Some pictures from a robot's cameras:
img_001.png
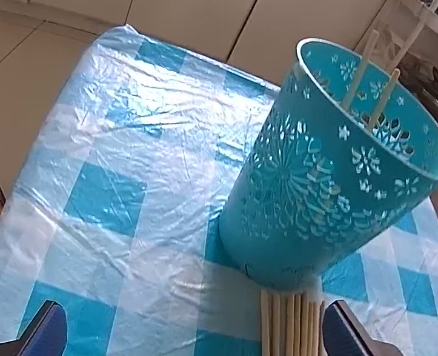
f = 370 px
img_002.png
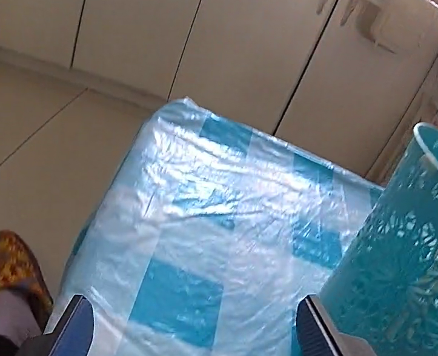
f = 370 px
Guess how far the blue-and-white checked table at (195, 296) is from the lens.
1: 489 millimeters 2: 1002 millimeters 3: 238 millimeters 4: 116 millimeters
3
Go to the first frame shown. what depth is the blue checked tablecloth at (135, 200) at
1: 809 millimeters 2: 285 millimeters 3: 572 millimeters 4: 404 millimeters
2
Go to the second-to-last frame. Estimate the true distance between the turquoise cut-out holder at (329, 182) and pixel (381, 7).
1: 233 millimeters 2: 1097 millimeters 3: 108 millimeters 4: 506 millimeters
2
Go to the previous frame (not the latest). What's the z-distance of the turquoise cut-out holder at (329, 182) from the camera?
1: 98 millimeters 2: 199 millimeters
2
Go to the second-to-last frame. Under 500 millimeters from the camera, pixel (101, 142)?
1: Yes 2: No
1
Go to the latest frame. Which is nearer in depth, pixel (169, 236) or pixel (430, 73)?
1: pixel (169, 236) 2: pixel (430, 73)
1
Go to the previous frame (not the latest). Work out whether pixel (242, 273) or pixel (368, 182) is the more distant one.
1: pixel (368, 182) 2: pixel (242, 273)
2
